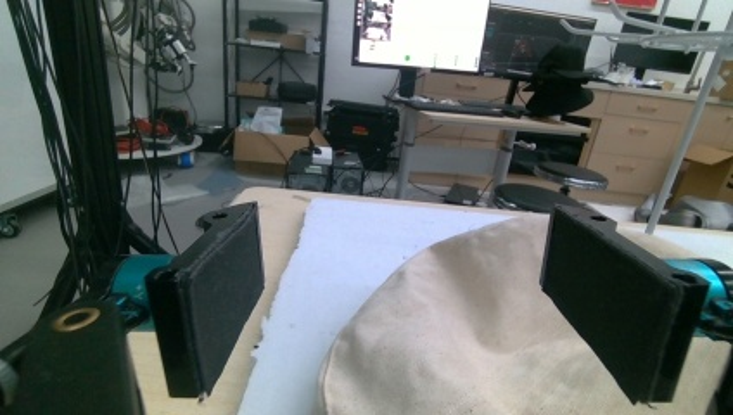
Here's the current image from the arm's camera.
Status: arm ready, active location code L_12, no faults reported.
Q1. Does the camera see the spot seen at <484, 331> from a shorter distance than the point at <505, 154>? True or false?
A1. true

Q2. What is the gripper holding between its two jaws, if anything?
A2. The gripper isn't clearly holding anything; its jaws are open above the table.

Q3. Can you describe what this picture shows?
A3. Two open black gripper jaws are over a table with a beige cloth item on a white sheet, in a cluttered lab with screens, shelves, drawers and stools behind.

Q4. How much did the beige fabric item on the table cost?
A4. I can't tell its price from the photo.

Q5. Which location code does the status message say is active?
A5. L_12

